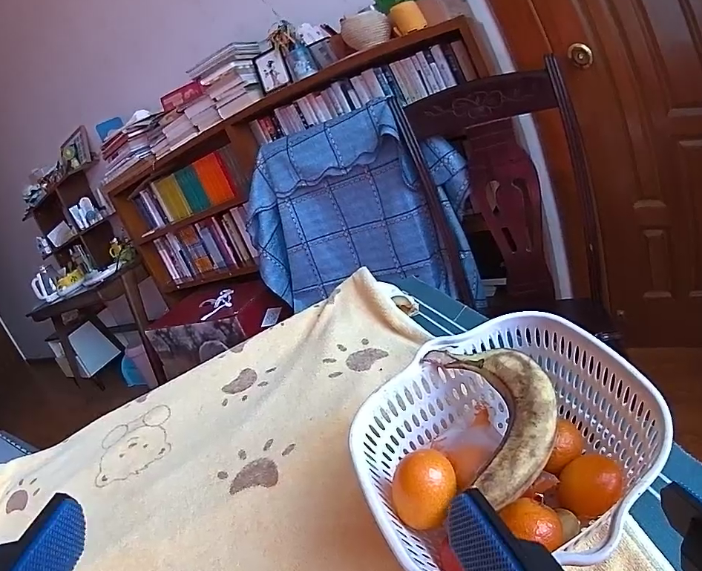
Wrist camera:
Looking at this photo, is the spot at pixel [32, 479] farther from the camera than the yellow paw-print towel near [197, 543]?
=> Yes.
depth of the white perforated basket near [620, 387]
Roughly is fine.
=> 23 centimetres.
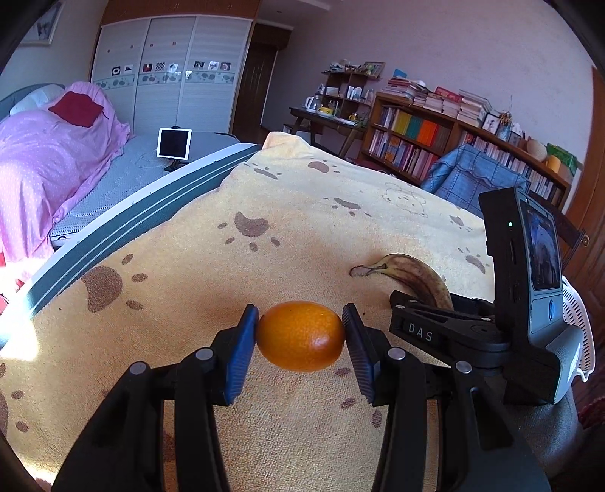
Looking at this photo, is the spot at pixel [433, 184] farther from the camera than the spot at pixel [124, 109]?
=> No.
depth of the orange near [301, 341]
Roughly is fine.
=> 10 centimetres.
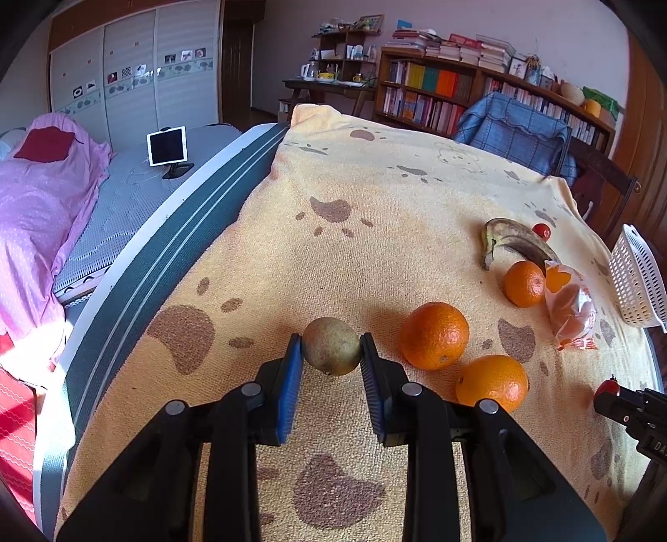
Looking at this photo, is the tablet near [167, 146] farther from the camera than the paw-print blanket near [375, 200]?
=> Yes.
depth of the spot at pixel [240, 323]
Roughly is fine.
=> 14 centimetres.
